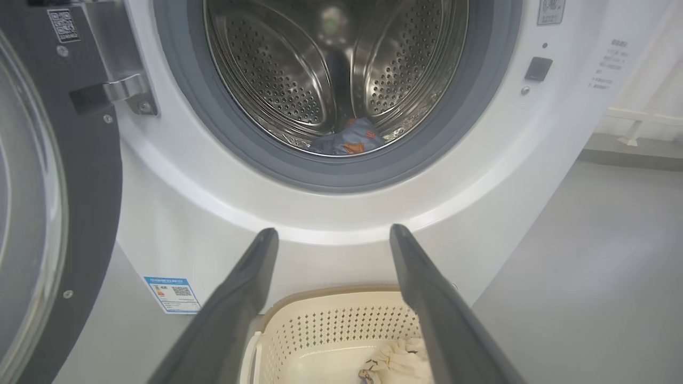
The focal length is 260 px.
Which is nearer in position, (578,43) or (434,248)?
(578,43)

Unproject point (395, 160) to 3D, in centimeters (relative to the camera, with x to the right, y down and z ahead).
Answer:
(6.6, -5.6, 32.3)

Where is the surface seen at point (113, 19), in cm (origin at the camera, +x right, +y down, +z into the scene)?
(-19.0, -15.6, 20.5)

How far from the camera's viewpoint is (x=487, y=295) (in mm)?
588

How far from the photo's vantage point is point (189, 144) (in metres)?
0.29

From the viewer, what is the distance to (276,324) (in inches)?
15.09

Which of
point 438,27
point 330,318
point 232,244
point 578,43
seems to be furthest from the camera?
point 438,27

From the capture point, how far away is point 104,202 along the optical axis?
22.3 centimetres

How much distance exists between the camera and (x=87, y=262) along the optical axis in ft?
0.71

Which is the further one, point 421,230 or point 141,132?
point 421,230

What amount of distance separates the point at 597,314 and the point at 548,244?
8.60 inches

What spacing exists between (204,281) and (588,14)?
0.56 meters

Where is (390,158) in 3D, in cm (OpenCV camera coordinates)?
(6.1, -6.0, 32.8)

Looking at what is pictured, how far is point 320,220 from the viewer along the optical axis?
36.7 centimetres

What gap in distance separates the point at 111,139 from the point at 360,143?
0.33m

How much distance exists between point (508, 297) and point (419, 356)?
13.10 inches

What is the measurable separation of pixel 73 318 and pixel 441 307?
30.2 cm

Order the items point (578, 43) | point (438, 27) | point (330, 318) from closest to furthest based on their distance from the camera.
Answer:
point (578, 43) → point (330, 318) → point (438, 27)

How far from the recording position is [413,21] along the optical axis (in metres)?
0.52

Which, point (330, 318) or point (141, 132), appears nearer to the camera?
point (141, 132)

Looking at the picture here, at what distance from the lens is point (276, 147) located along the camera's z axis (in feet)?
1.11

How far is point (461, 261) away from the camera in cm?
41.6

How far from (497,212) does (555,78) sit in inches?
6.68
